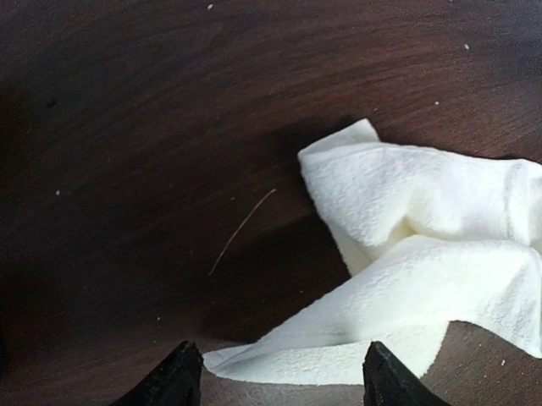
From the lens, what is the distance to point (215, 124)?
142mm

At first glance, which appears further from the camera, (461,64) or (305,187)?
(461,64)

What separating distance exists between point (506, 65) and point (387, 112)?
0.166 m

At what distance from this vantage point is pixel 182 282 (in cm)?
13.7

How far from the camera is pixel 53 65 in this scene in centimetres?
12.8

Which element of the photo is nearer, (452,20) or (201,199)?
(201,199)

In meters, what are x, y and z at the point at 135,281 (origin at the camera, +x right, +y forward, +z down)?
(-0.074, 0.133, 0.036)

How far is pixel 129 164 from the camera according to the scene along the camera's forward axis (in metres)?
0.135

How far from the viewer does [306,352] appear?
12.0 centimetres

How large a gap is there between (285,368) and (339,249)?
0.220 feet

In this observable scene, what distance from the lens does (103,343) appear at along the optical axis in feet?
0.421

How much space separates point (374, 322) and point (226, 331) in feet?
0.247

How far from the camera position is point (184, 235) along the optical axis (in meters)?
0.138

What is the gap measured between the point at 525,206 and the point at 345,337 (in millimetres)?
194

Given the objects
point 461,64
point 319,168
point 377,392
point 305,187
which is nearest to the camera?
point 377,392

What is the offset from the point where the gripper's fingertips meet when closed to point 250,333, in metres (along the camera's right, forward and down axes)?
(-0.016, 0.047, 0.011)

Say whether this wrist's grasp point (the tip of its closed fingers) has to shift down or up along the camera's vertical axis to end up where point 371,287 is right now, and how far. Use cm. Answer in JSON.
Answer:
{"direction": "up", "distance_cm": 2.2}

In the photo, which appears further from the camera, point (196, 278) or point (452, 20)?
point (452, 20)

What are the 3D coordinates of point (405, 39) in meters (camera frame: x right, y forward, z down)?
(0.090, 0.163, -0.122)

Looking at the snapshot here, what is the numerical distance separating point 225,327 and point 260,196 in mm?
71

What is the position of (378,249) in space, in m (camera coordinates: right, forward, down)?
(0.045, 0.122, 0.017)

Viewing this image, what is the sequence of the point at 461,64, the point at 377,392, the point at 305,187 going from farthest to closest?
the point at 461,64
the point at 305,187
the point at 377,392

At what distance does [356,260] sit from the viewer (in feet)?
0.434

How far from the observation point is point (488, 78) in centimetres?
17.5

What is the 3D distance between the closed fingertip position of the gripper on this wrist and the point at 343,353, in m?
0.047

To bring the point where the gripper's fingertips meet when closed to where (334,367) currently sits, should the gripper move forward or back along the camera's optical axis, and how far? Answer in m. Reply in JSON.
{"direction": "forward", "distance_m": 0.031}

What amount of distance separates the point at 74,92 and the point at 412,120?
0.208 metres
